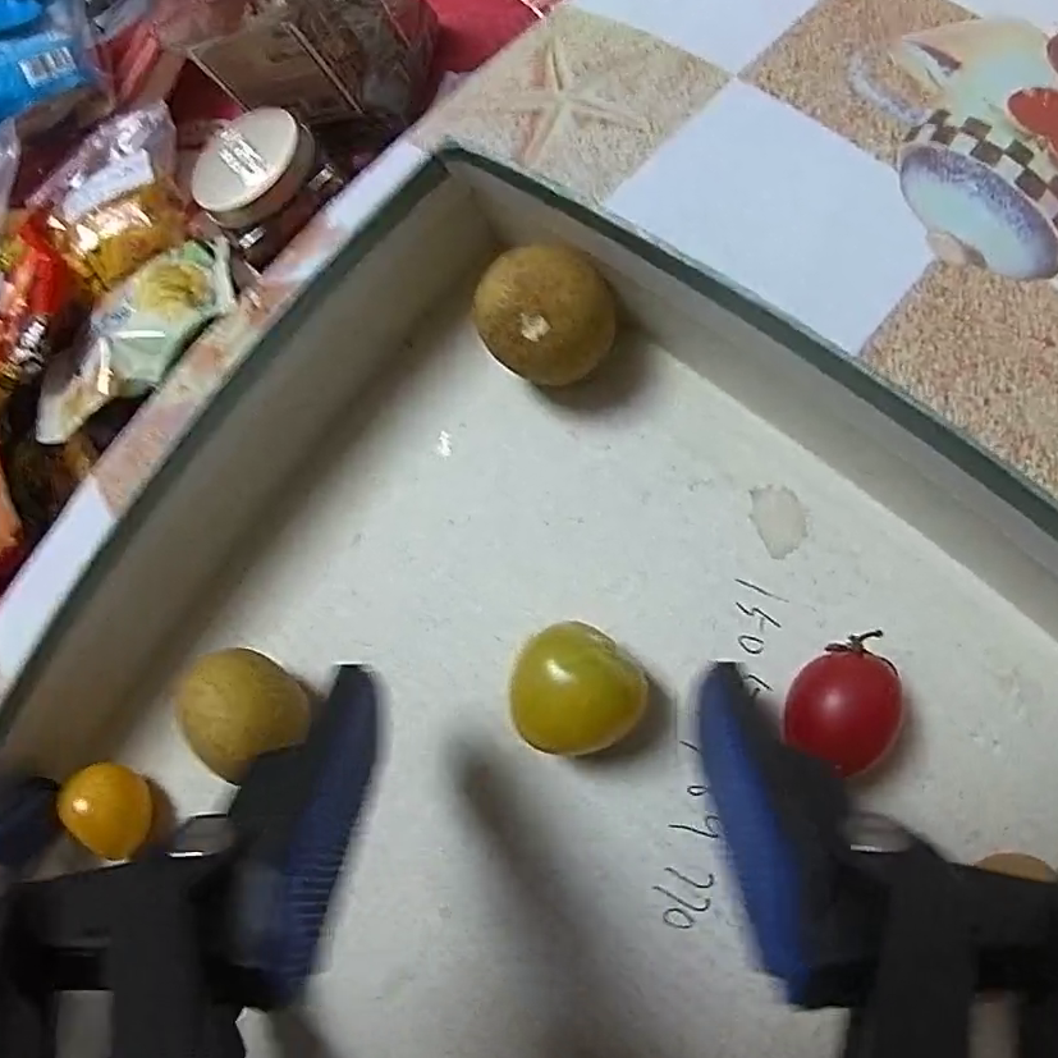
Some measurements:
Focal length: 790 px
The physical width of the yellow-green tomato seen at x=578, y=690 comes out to 2.2 cm.
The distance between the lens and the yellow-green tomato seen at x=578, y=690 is 12.0 cm.
